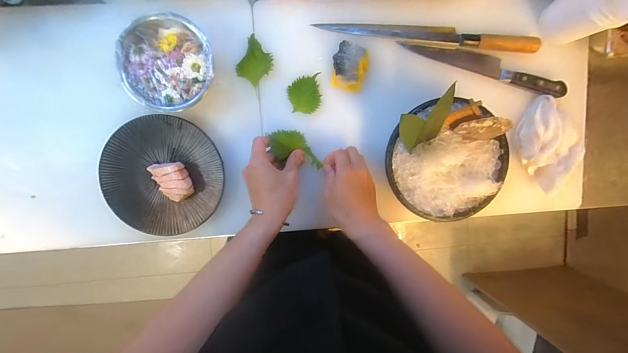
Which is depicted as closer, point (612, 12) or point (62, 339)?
point (612, 12)

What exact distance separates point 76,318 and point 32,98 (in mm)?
1460

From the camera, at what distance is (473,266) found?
1436 millimetres

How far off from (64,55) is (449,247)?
5.346ft

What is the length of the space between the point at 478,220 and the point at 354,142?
1300mm

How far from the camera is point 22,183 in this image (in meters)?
0.46

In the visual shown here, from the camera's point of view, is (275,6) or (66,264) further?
(66,264)

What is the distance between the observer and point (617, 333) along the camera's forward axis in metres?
0.98

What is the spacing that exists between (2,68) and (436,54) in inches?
28.34

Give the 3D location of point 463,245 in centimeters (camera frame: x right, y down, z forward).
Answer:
(80.5, 37.3, 144.6)

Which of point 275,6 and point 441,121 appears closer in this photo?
point 441,121

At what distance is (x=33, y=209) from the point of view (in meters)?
0.46

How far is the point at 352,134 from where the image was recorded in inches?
19.05

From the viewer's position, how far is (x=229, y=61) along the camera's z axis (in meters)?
0.44

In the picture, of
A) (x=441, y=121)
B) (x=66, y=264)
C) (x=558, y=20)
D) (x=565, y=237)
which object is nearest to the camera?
(x=441, y=121)

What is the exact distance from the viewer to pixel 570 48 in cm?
46.5

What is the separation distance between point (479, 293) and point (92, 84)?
5.686 ft

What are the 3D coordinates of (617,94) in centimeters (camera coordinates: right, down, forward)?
(59.7, -16.1, 52.9)

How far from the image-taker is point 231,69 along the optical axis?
44.1 centimetres

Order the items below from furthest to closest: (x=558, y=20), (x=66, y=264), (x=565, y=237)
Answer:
(x=565, y=237)
(x=66, y=264)
(x=558, y=20)

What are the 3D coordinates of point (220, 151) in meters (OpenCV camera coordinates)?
(-0.158, -0.043, 0.455)

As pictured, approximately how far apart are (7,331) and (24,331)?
0.263 ft

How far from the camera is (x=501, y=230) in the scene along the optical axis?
4.989 ft
